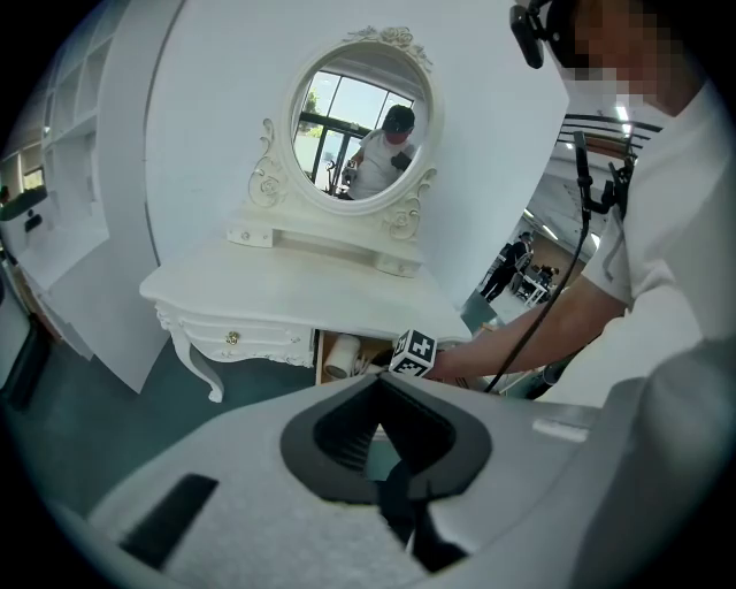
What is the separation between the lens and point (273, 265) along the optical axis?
1.617 ft

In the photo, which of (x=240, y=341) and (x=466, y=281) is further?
(x=466, y=281)

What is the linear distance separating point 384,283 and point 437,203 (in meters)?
0.418

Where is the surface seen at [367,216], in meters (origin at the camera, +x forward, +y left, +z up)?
(0.636, 0.015, 0.296)

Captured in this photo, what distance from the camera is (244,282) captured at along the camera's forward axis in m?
0.402

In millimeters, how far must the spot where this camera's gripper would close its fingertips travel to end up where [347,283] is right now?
451

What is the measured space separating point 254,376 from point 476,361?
1.123m

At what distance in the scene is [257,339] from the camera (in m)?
0.408

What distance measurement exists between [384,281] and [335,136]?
0.559 meters

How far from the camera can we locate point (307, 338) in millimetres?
442

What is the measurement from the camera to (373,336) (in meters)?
0.439

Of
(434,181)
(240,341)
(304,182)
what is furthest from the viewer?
(434,181)

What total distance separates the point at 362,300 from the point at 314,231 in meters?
0.290

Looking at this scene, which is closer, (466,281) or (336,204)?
(336,204)

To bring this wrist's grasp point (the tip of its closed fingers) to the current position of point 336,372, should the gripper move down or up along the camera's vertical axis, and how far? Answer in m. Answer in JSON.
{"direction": "down", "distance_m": 0.142}

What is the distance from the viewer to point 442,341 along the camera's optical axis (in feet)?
1.669

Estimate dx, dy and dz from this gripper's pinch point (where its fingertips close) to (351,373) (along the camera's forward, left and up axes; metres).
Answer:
(0.296, 0.057, -0.145)

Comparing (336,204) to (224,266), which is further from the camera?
(336,204)

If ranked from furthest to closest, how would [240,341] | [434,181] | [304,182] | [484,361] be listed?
[434,181], [304,182], [240,341], [484,361]

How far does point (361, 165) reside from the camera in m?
0.553

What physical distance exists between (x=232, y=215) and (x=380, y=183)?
55.2 centimetres

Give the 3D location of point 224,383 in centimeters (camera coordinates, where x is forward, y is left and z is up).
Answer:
(75.2, 83.9, -51.9)

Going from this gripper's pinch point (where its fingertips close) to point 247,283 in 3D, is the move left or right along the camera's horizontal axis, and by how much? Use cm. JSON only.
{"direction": "left", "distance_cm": 33.5}

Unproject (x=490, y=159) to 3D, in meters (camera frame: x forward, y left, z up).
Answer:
(0.545, -0.512, 0.577)

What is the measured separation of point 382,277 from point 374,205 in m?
0.277

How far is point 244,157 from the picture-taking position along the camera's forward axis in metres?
0.429

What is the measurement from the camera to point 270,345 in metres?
0.434
